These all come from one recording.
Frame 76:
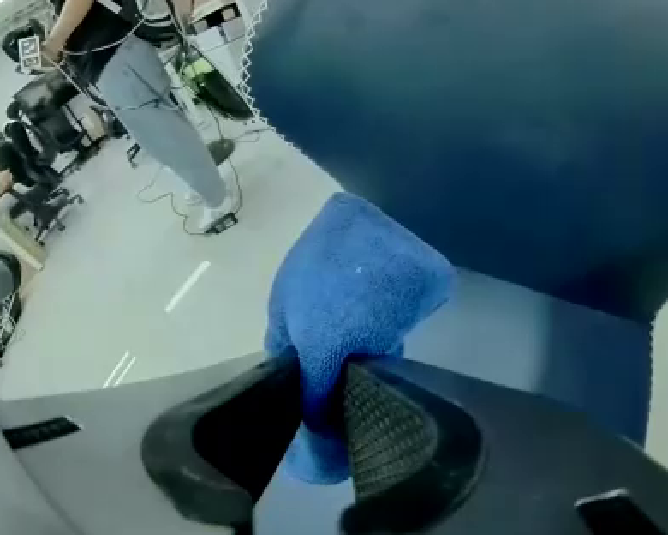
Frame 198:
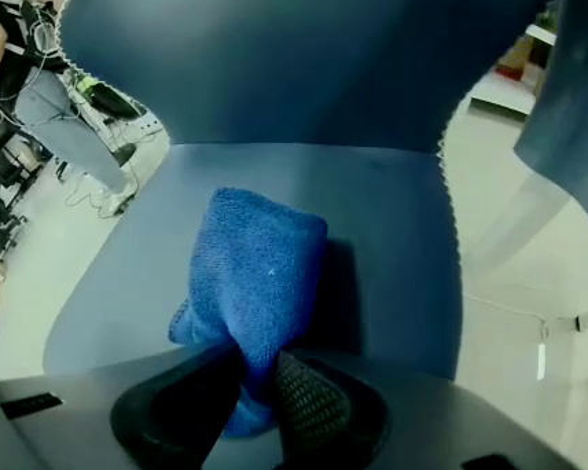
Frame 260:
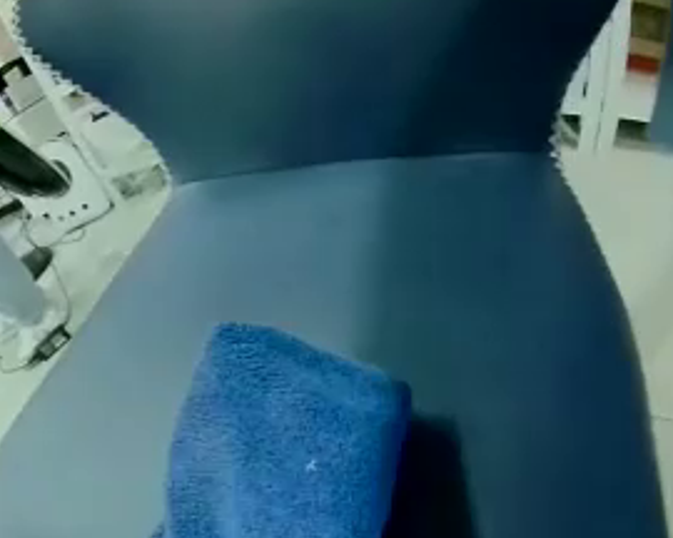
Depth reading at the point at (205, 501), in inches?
3.6 inches.
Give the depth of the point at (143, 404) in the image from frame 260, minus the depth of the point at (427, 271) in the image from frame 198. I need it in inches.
1.9 inches.
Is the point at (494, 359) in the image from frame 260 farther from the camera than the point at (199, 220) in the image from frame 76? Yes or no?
No.
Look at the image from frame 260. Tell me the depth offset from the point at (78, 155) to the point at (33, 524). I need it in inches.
-55.4 inches.
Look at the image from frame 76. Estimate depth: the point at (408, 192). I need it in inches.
8.9 inches.
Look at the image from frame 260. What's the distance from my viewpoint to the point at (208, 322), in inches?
9.2 inches.
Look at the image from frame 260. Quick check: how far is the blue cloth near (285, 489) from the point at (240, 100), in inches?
13.0 inches.
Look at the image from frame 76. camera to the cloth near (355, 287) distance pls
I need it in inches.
4.4 inches.
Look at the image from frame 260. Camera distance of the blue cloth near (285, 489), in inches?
3.5 inches.
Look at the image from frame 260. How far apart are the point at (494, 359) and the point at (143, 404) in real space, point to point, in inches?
7.6 inches.
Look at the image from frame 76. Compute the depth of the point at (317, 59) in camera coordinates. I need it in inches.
6.0 inches.
